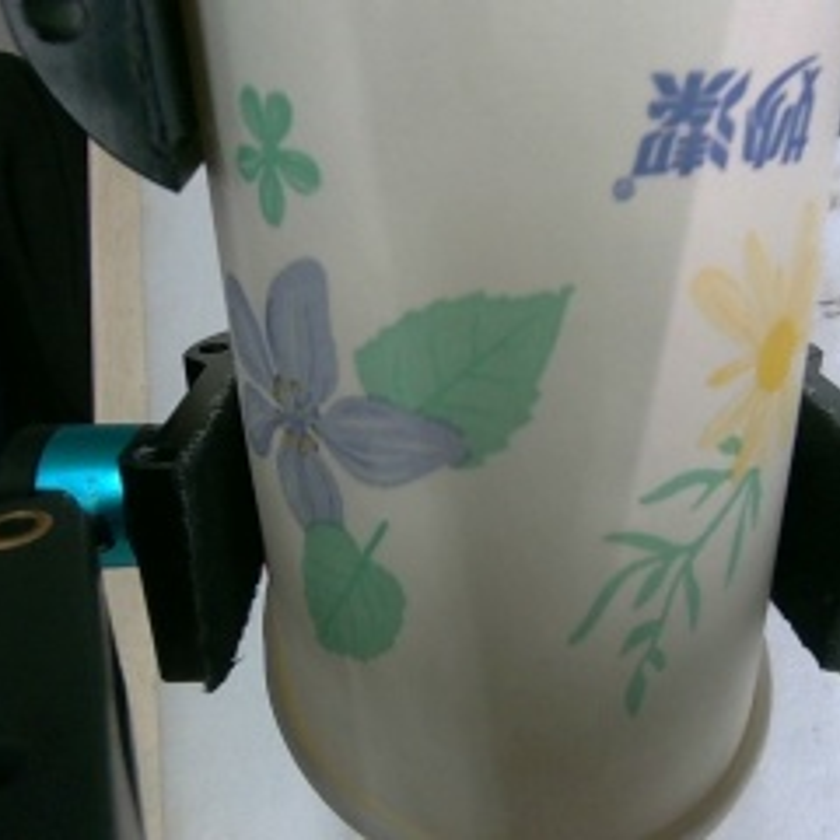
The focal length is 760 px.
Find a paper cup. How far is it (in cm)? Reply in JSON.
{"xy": [519, 173], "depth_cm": 5.7}
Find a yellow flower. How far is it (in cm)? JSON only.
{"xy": [757, 306], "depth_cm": 6.7}
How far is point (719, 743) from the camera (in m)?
0.091
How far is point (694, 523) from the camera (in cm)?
7.4
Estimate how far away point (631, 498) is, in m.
0.070
